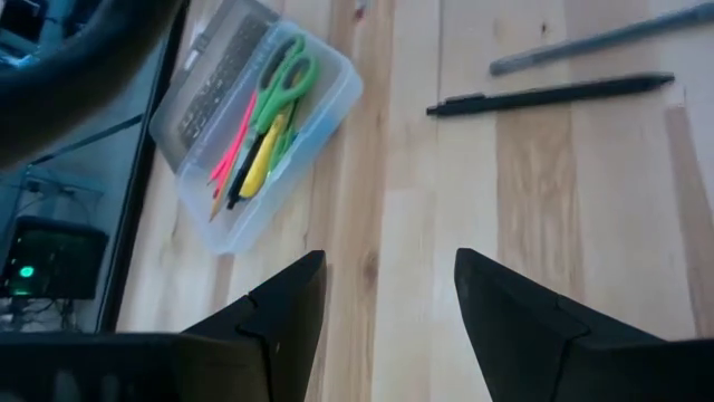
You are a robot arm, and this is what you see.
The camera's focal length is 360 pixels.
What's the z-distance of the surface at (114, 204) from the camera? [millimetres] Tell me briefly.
Depth: 2649mm.

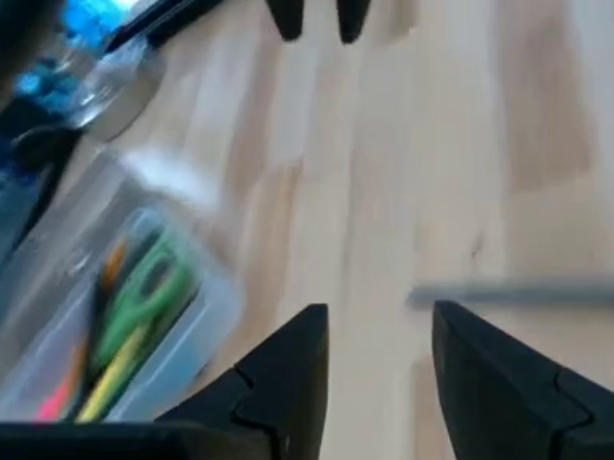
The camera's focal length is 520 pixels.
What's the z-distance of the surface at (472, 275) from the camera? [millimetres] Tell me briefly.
Depth: 228mm.

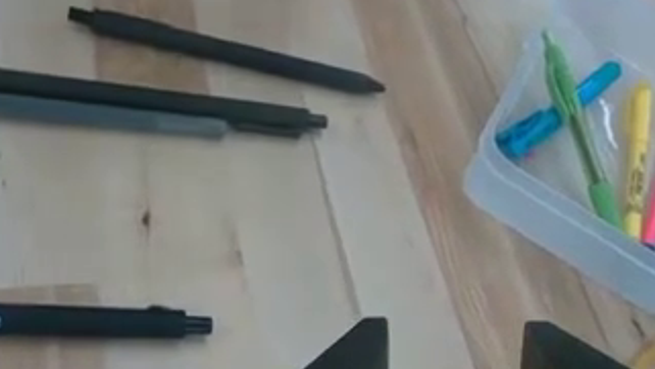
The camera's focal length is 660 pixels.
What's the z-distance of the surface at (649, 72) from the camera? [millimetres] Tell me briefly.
Depth: 433mm.

